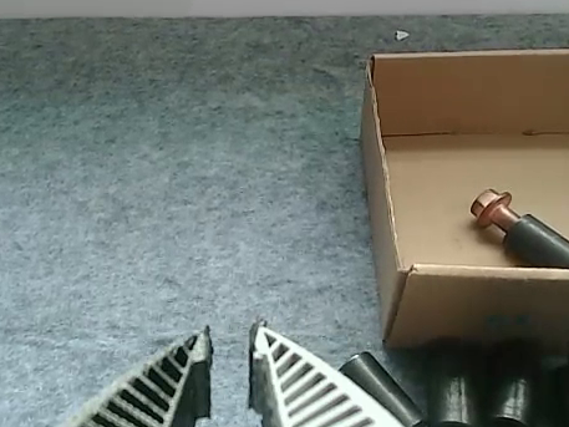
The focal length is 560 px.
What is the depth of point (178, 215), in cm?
30.0
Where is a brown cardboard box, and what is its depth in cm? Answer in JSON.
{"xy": [534, 125], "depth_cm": 31.9}
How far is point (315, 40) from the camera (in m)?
0.410
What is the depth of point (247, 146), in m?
0.335
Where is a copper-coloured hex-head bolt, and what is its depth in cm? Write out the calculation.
Location: (489, 208)
Edges: (493, 223), (498, 193)
Size in pixels = sqrt((498 - 493)**2 + (223 - 193)**2) = 30 px
Actual size ~ 1.5 cm
Depth = focal length * actual size / size in pixels = 560 * 1.5 / 30 = 28.0 cm
